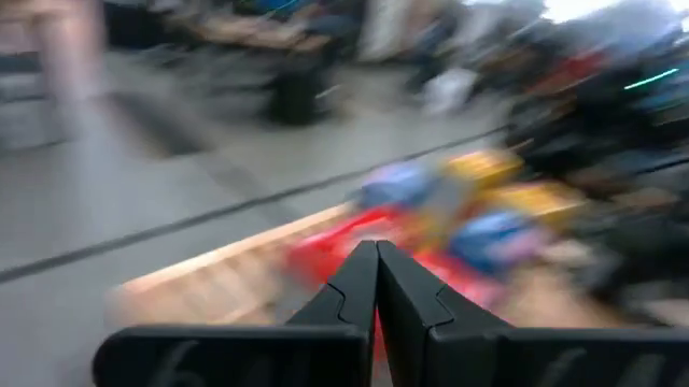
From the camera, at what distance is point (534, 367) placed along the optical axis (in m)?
0.036

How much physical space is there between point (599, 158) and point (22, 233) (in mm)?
2024

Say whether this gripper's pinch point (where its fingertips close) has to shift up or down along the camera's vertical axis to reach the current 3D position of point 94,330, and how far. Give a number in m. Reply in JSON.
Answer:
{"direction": "down", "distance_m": 0.453}

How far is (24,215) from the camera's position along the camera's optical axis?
1.579 meters

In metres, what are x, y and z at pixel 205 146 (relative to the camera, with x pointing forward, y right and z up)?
(2.354, -0.959, 0.337)

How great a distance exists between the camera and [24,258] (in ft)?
4.554

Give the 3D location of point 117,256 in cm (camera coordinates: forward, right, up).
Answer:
(150.6, -99.7, -26.2)

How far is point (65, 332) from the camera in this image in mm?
1186

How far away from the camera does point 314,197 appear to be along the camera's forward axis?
7.106ft

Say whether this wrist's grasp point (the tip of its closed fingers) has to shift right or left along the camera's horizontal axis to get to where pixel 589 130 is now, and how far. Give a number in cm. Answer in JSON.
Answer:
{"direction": "right", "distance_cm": 26.4}

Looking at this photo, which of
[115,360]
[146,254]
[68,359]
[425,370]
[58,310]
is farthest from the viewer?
[146,254]

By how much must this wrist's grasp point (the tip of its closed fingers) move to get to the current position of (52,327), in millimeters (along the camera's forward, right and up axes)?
(1085, -1030, -435)

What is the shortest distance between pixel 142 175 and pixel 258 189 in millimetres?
655

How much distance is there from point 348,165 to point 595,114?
85.07 inches

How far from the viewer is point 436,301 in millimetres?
67

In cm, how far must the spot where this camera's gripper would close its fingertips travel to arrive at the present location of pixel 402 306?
3.6

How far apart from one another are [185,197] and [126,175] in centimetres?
38.2

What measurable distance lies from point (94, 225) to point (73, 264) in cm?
24.8

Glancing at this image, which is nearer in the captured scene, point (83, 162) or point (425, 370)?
point (425, 370)

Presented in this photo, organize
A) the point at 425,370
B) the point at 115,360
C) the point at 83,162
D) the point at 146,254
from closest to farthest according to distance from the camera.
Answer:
1. the point at 115,360
2. the point at 425,370
3. the point at 146,254
4. the point at 83,162

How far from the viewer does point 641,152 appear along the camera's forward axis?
36.9cm

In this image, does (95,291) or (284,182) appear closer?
(95,291)

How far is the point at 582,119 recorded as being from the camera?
0.397 metres

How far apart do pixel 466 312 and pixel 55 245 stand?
1.908 metres

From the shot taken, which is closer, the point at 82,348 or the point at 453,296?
the point at 453,296

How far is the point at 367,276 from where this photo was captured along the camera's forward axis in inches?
3.05

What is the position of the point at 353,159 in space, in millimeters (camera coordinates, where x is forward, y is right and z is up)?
(2606, 52, 275)
